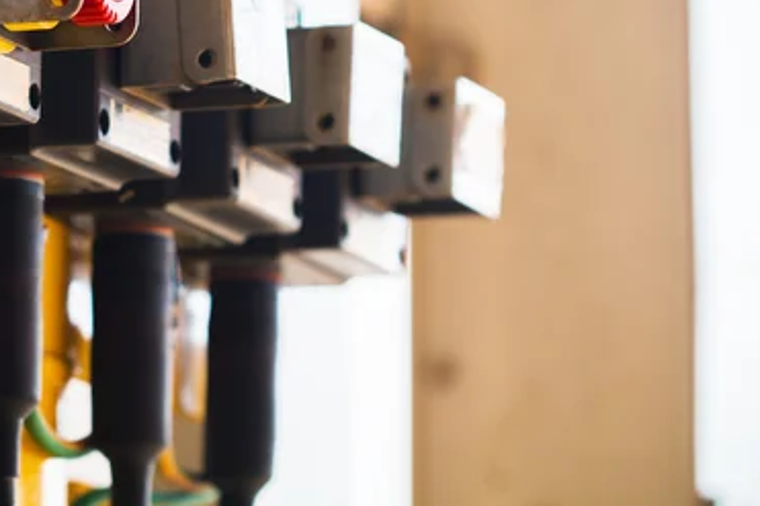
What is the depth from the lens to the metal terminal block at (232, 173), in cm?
160.7
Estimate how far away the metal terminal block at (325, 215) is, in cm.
172.2
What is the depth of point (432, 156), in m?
1.688
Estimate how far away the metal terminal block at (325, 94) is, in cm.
159.5
